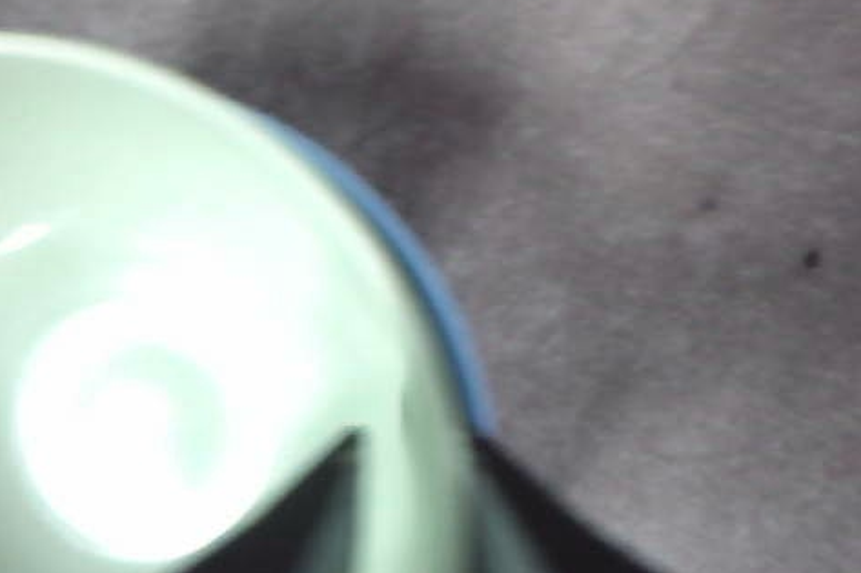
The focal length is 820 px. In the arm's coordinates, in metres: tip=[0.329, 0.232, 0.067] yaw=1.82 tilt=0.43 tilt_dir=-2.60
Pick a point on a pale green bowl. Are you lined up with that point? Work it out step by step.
Pale green bowl: at (130, 348)
Spot straight below the gripper: (414, 446)
Gap right in the image ≈ -0.068 m
Gap up in the image ≈ 0.014 m
Image right, in the arm's axes = (cos(yaw), sin(yaw)) = (cos(1.82), sin(1.82)) = (-0.247, 0.969)
Image up, in the arm's axes = (-sin(yaw), cos(yaw)) = (-0.969, -0.247)
Move = gap right × image right + gap up × image up = -0.068 × (-0.247, 0.969) + 0.014 × (-0.969, -0.247) = (0.003, -0.069) m
New position = tip + move = (0.329, 0.232) + (0.003, -0.069) = (0.332, 0.163) m
Length of the move = √(0.003² + (-0.069)²) = 0.069 m
Lined up (within 0.02 m)? 0.069 ≥ 0.02, so no
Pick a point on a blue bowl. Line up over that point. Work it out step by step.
Blue bowl: at (446, 328)
Spot straight below the gripper: (414, 446)
Gap right in the image ≈ 0.005 m
Gap up in the image ≈ 0.019 m
Image right, in the arm's axes = (cos(yaw), sin(yaw)) = (cos(1.82), sin(1.82)) = (-0.247, 0.969)
Image up, in the arm's axes = (-sin(yaw), cos(yaw)) = (-0.969, -0.247)
Move = gap right × image right + gap up × image up = 0.005 × (-0.247, 0.969) + 0.019 × (-0.969, -0.247) = (-0.020, 0.000) m
New position = tip + move = (0.329, 0.232) + (-0.020, 0.000) = (0.309, 0.232) m
Length of the move = √((-0.020)² + 0.000²) = 0.02000 m
Lined up to begin with (within 0.02 m)? 0.02000 ≥ 0.02, so no
